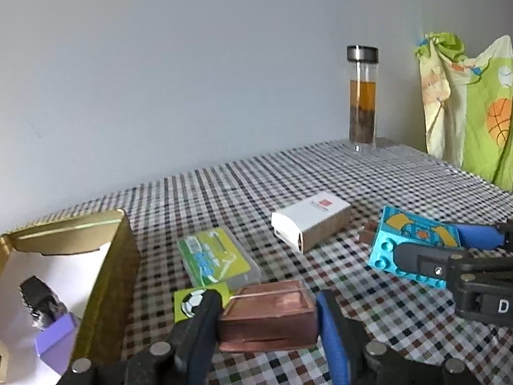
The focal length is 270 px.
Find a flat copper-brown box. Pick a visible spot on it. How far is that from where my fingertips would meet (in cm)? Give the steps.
Where the fingertips would meet: at (268, 298), depth ≈ 13.1 cm
Flat copper-brown box: at (272, 326), depth ≈ 10.4 cm
Forward = object depth - fingertip depth = 10.4 - 13.1 = -2.7 cm
Right of the fingertips ≈ 0.2 cm
Down from the fingertips ≈ 0.5 cm
Straight-line distance = √(forward² + right² + down²) = √((-2.7)² + 0.2² + 0.5²) = 2.8 cm
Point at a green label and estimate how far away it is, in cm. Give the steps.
Location: (219, 260)
Opposite edges: (186, 270), (245, 250)
Size in the image = √((245 - 186)² + (270 - 250)²) = 62 px
Actual size ≈ 5.0 cm
Depth = focal length × actual size / size in the image = 270 × 5.0 / 62 = 21.8 cm
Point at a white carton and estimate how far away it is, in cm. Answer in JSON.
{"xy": [312, 222], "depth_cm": 24.8}
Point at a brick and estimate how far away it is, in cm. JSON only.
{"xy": [389, 237], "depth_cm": 16.1}
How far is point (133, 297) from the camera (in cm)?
20.8
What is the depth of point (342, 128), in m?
0.548
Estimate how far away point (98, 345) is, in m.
0.131
